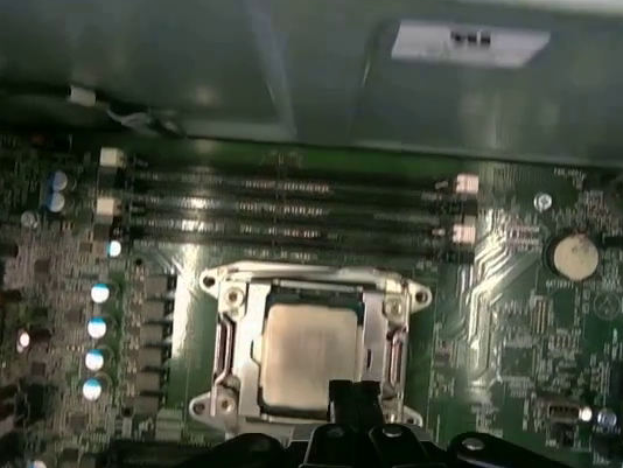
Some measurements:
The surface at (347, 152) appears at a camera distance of 0.205 m.
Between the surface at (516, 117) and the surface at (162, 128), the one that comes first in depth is the surface at (516, 117).
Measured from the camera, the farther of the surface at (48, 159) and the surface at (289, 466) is the surface at (48, 159).
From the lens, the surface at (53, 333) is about 0.207 m away.
